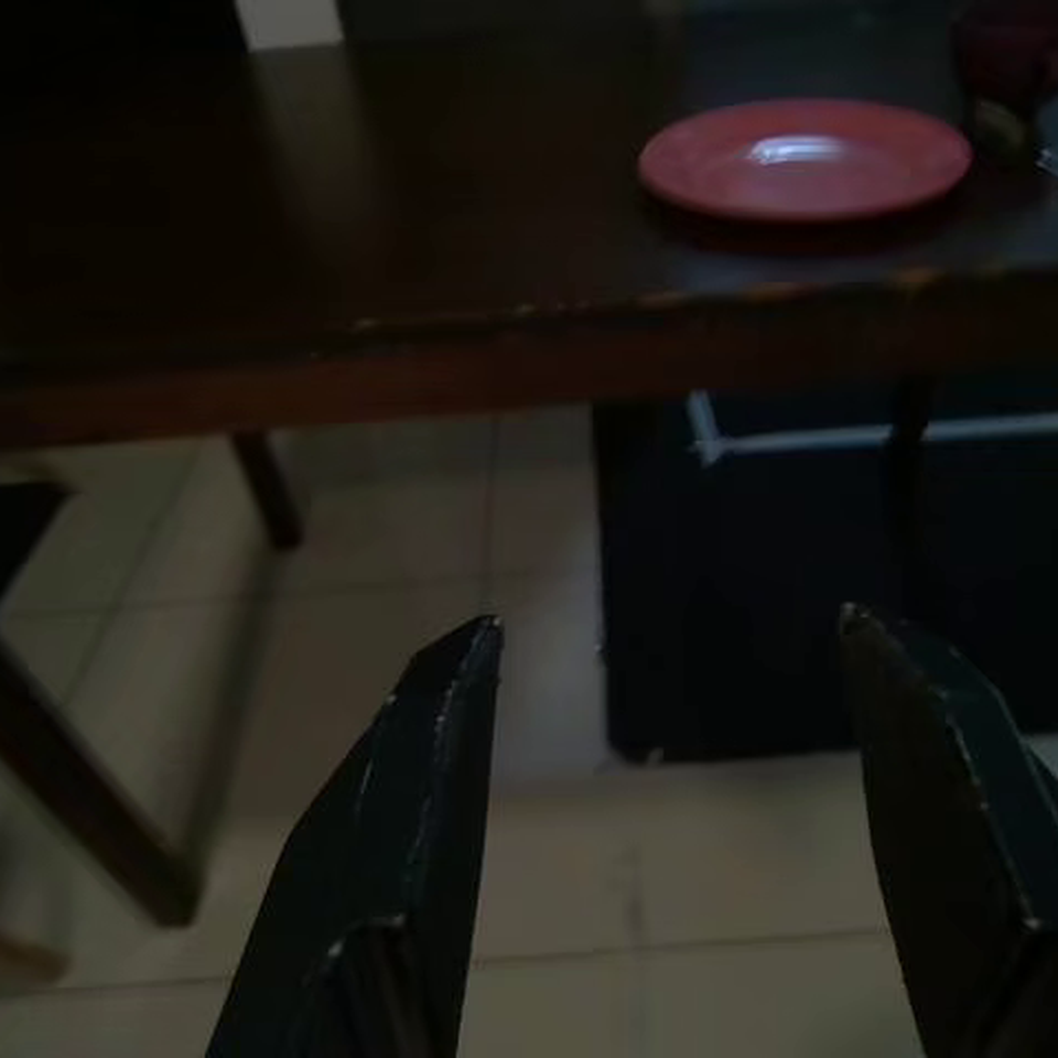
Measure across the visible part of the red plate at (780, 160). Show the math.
True span: about 19.2 cm
Edge pixels: (640, 160), (970, 160)
Apparent span = 970 - 640 = 330 px
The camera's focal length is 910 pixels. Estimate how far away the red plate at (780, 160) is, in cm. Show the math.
Depth = focal length * true span / apparent span = 910 * 19.2 / 330 = 52.9 cm
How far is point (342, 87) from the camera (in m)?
0.822
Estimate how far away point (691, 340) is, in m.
0.465
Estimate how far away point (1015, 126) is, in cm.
55.4
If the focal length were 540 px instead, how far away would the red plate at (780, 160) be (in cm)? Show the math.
Depth = focal length * true span / apparent span = 540 * 19.2 / 330 = 31.4 cm
